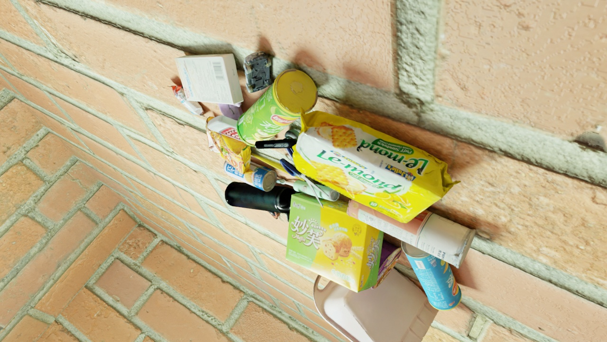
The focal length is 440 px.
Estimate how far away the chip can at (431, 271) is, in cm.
86.9
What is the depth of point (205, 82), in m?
0.783
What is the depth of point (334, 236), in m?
0.897
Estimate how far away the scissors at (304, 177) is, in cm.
87.1
